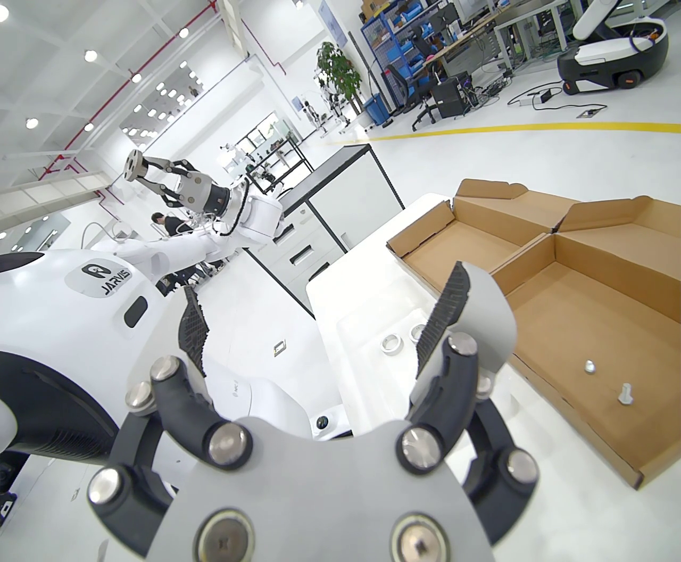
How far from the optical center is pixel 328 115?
5397 mm

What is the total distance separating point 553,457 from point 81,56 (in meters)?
6.184

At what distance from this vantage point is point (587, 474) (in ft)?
0.852

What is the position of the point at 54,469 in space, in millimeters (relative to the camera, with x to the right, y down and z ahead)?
(-3331, 2411, 2824)

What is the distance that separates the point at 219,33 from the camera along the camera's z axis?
489.9 cm

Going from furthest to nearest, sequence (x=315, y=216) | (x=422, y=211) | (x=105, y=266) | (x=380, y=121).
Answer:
1. (x=380, y=121)
2. (x=315, y=216)
3. (x=422, y=211)
4. (x=105, y=266)

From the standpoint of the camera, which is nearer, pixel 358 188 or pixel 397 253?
pixel 397 253

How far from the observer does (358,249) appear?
0.962 meters

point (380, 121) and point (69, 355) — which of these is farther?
point (380, 121)

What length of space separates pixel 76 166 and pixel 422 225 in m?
7.524

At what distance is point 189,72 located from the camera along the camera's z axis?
5162mm

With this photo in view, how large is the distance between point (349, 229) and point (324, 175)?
264 millimetres

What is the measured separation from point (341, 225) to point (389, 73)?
13.789 ft

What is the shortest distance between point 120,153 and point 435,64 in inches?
249.74

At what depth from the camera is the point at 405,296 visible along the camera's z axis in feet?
2.135

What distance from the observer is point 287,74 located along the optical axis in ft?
16.823

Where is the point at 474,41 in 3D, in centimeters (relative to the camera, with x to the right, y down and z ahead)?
(203.1, -317.6, 325.6)

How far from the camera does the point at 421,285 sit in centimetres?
64.3

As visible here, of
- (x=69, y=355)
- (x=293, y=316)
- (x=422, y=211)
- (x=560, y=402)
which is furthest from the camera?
(x=293, y=316)

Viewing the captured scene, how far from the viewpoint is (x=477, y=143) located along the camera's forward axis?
2.498 m

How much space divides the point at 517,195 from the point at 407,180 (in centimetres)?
232.2

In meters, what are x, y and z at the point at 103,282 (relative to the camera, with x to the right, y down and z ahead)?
(-0.312, 0.014, 0.352)

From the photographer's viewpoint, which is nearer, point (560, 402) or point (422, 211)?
point (560, 402)
